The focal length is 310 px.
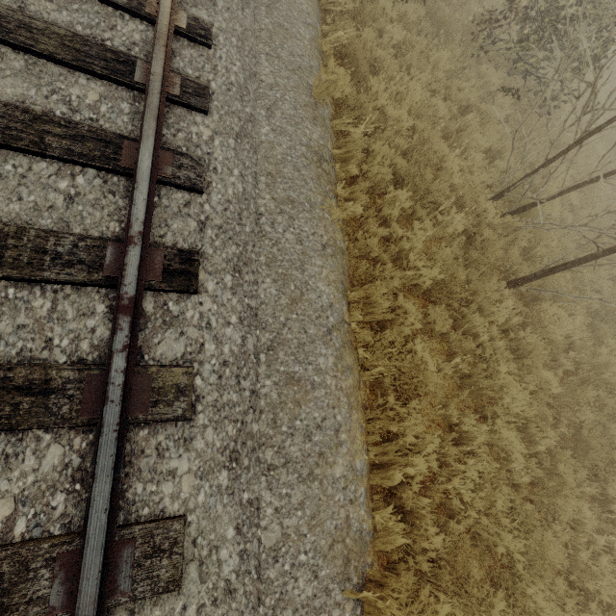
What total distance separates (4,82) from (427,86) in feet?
24.2

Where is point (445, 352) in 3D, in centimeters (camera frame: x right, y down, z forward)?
(206, 67, 464)

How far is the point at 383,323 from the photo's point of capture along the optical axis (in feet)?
13.5

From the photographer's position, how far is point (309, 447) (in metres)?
2.75

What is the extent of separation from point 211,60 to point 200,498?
4.33 meters

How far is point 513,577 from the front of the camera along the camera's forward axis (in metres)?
3.64

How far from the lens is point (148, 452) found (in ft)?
6.90

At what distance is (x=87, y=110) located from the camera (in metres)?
2.65

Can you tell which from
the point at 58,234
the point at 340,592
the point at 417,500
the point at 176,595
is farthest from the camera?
the point at 417,500

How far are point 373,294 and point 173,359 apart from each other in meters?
2.32

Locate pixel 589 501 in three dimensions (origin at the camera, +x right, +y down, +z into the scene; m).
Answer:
(4.59, 3.16, 5.02)

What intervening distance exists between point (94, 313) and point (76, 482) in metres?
1.09

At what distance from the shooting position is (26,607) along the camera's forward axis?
1.62 meters

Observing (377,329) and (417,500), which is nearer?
(417,500)

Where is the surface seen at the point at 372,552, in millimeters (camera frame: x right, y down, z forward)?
(607, 2322, 2920)

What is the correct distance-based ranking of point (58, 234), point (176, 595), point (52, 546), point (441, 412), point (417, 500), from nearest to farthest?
point (52, 546)
point (176, 595)
point (58, 234)
point (417, 500)
point (441, 412)

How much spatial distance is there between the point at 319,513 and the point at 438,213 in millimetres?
4821

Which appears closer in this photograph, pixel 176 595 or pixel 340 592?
pixel 176 595

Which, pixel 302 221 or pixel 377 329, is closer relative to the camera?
pixel 302 221

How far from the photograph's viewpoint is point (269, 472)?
2.54m

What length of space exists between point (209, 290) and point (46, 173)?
1.48 m

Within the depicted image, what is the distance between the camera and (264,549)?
2354 mm

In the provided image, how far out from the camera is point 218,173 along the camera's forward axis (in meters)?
3.04
